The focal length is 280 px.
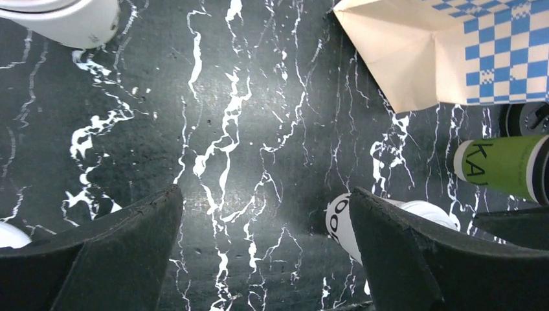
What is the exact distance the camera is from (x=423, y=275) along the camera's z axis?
3.08 inches

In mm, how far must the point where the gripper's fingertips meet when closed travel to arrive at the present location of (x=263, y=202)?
164

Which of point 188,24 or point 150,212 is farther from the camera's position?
point 188,24

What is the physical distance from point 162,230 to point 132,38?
20.8 cm

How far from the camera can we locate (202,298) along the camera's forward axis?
299 mm

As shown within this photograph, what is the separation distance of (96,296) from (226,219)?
8.86 inches

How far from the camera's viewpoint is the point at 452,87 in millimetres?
271

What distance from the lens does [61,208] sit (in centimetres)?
24.9

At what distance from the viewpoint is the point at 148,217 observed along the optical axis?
0.108 metres

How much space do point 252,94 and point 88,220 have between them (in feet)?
0.651

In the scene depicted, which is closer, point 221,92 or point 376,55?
point 221,92

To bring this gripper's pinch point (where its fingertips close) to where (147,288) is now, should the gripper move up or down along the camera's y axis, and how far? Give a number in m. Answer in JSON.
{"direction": "down", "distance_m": 0.033}

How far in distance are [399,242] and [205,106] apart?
0.230 metres

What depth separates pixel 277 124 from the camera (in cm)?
30.7

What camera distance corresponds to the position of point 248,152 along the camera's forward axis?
30.0 centimetres

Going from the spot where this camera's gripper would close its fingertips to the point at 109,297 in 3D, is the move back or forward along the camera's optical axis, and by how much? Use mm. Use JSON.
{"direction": "back", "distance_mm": 67}

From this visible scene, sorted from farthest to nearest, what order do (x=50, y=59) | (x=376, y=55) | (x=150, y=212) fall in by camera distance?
(x=376, y=55), (x=50, y=59), (x=150, y=212)

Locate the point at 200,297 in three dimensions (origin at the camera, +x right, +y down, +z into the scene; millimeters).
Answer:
(-74, 149, 299)

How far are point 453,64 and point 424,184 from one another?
178 mm

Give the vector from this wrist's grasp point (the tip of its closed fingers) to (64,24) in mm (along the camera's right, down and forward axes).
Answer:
(-116, -95, 10)

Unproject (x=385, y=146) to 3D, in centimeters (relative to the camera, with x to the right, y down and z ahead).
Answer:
(14.9, -1.5, 35.7)

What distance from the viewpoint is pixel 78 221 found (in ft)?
0.835

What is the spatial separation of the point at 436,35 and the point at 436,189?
0.217m

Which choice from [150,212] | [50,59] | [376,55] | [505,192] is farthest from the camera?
[505,192]

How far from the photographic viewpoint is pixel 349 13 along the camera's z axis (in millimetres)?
295

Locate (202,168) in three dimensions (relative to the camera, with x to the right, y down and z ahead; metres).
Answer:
(-0.068, 0.010, 0.286)
